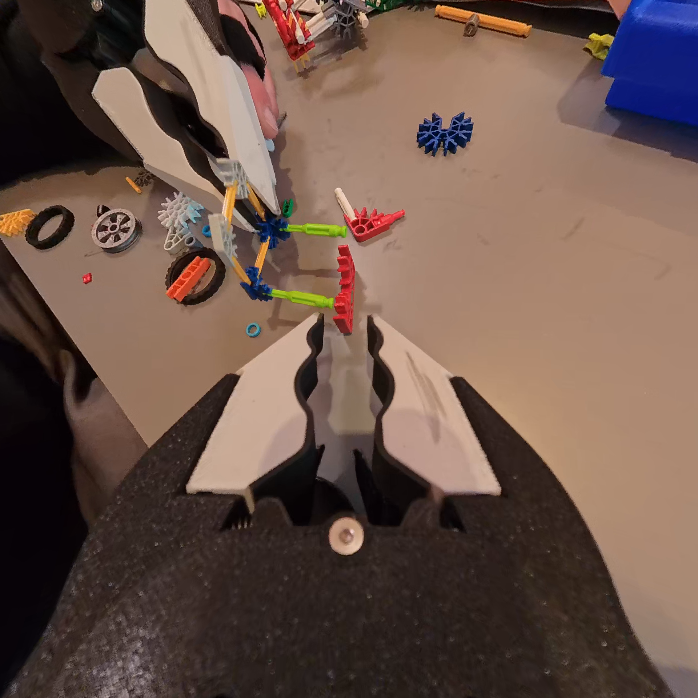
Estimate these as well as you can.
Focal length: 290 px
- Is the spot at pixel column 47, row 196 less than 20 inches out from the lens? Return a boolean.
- True
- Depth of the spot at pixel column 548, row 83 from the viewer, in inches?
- 8.2 inches
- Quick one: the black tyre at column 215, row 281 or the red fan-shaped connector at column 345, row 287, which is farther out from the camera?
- The black tyre
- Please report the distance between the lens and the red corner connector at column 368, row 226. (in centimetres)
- 19.7 centimetres
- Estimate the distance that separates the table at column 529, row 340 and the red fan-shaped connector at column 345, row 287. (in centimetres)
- 10.5 centimetres
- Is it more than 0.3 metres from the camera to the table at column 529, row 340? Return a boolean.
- False
